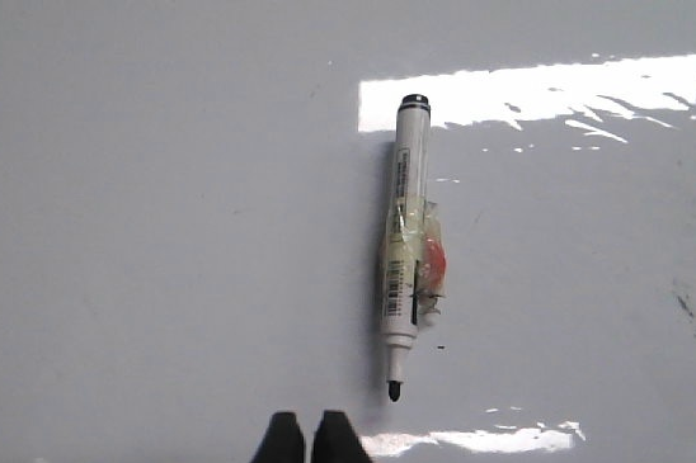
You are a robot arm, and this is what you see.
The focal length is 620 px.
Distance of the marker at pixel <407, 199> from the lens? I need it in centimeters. 26.8cm or so.
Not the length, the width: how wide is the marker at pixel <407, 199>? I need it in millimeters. About 16mm across.
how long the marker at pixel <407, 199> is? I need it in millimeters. Estimated 136mm.
